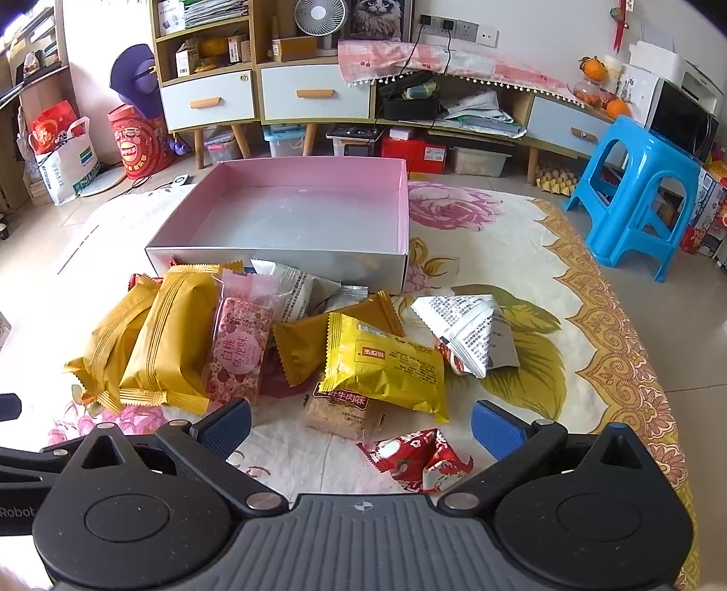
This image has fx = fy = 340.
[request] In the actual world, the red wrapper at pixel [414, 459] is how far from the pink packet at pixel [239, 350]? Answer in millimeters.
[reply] That's roughly 127 mm.
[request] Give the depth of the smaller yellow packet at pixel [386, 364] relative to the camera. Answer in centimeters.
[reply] I'd say 20.9 cm.
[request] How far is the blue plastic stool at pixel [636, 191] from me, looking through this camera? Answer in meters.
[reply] It's about 0.702 m away.
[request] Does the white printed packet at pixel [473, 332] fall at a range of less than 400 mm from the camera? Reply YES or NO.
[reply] YES
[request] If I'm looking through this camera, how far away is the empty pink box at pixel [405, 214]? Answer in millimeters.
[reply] It's 311 mm away.
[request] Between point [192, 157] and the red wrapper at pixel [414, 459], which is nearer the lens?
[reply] That would be the red wrapper at pixel [414, 459].
